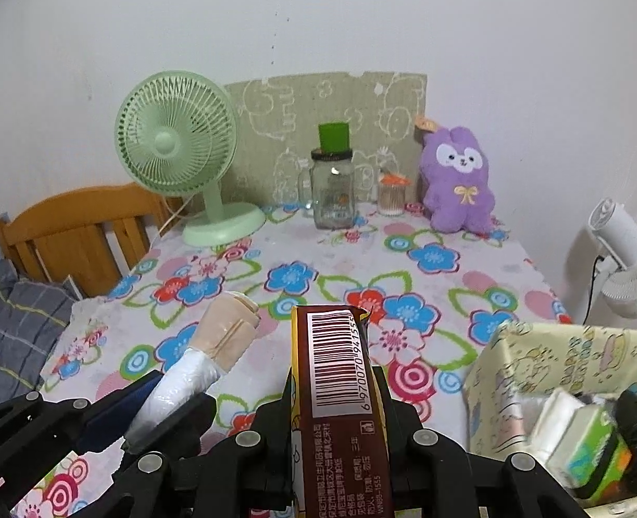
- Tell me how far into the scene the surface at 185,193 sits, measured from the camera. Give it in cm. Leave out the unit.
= 50.4
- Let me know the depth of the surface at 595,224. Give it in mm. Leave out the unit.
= 506
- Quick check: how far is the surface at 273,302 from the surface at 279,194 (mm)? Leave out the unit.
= 355
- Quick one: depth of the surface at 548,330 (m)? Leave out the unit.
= 0.191
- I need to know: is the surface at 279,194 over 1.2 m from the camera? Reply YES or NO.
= NO.
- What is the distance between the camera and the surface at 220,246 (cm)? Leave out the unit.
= 56.3
